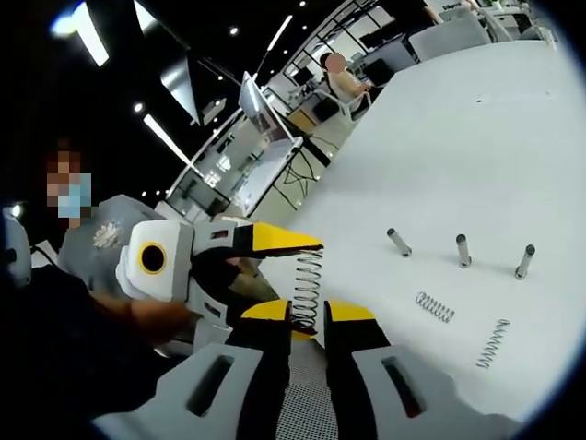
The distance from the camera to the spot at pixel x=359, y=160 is 0.505 meters.
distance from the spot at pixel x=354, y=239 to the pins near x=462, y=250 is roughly 0.214 meters
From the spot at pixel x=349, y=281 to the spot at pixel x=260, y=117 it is 0.567 meters.
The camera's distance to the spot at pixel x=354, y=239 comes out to 0.347 meters.
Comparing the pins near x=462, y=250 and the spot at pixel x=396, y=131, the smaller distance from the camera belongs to the pins near x=462, y=250.
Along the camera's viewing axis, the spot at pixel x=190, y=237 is 0.173 meters out.
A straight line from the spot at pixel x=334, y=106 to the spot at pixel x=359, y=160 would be 4.612 meters long.
